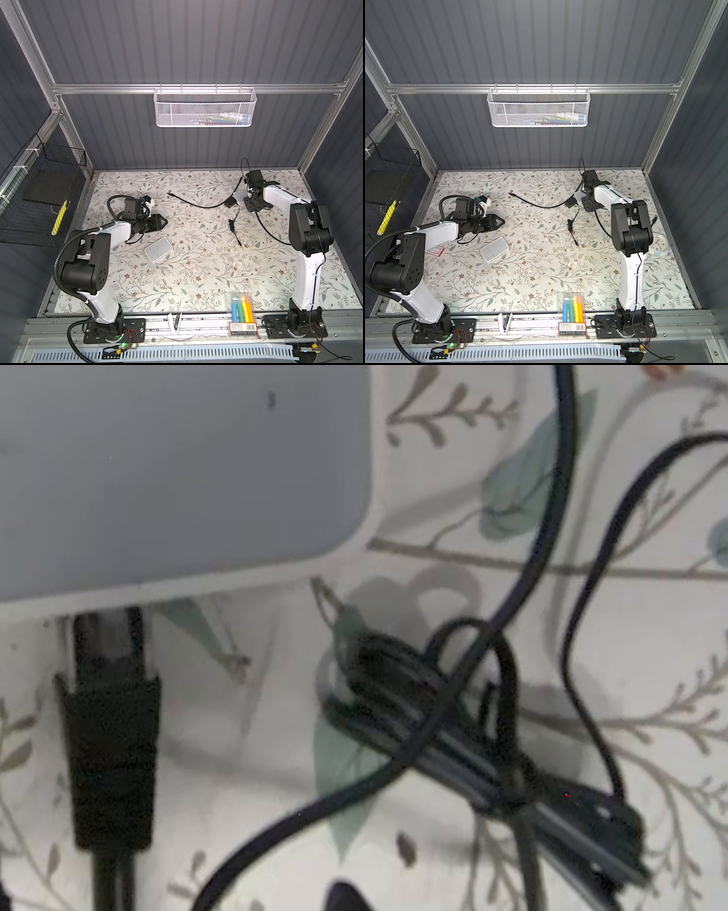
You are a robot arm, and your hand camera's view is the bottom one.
Prompt: Tell me if the plug seen at column 114, row 758 is nearer to the camera than 0.07 metres.
Options: No | Yes
Response: No

Prompt: Can you tell me which is farther away, pixel column 200, row 714 or pixel column 477, row 853?
Options: pixel column 477, row 853 | pixel column 200, row 714
Response: pixel column 477, row 853

Prompt: How much extra distance from the camera does pixel column 708, row 489 have compared with pixel column 42, row 844?
Options: 0.03 metres | 0.05 metres
Response: 0.05 metres

Prompt: Let me know how far beyond pixel column 59, row 398 pixel column 622, row 646 sits along the viewing direction.
Options: 0.09 metres | 0.20 metres | 0.13 metres | 0.06 metres
Response: 0.09 metres

Prompt: In this picture, how far from the camera is pixel column 415, row 654?
Options: 0.06 metres | 0.13 metres | 0.09 metres | 0.04 metres
Response: 0.13 metres

Prompt: Straight-line distance, the plug seen at column 114, row 758 to pixel column 622, row 646?
Options: 0.10 metres | 0.17 metres
Response: 0.10 metres

